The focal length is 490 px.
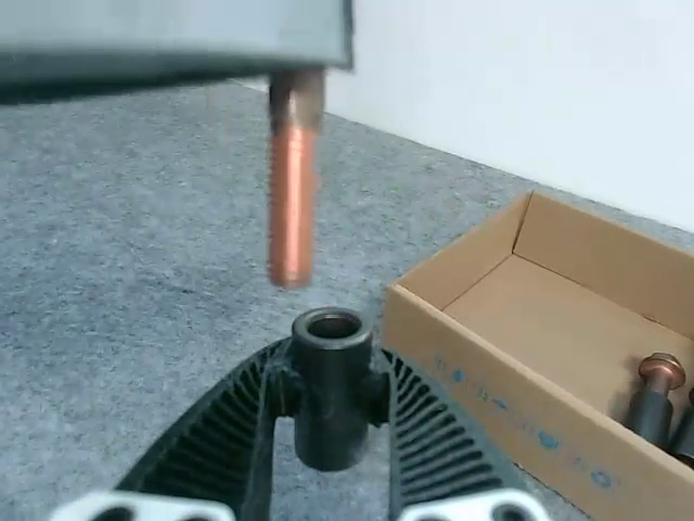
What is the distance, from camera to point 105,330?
0.275m

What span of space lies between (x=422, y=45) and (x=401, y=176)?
0.130 meters

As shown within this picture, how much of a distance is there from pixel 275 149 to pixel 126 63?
0.034m

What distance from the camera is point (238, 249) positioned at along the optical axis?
13.52 inches

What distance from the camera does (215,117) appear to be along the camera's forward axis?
1.771 feet

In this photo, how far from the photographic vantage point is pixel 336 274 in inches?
12.81

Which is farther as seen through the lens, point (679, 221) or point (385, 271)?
point (679, 221)

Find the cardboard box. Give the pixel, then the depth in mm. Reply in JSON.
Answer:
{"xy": [487, 376], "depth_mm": 208}

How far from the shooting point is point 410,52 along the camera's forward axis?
0.476 meters

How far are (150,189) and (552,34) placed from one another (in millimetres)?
349

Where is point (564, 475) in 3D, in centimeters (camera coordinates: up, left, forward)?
(-8.8, -8.4, 20.1)

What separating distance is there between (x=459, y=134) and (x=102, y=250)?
1.090 ft

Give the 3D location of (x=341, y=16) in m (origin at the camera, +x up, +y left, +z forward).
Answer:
(0.050, 0.004, 0.100)

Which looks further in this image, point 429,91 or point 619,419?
point 429,91

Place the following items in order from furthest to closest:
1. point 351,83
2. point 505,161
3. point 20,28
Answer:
point 351,83
point 505,161
point 20,28

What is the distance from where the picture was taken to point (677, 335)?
287 mm

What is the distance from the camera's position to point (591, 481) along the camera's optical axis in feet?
0.629

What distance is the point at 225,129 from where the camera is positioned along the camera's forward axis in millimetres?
515
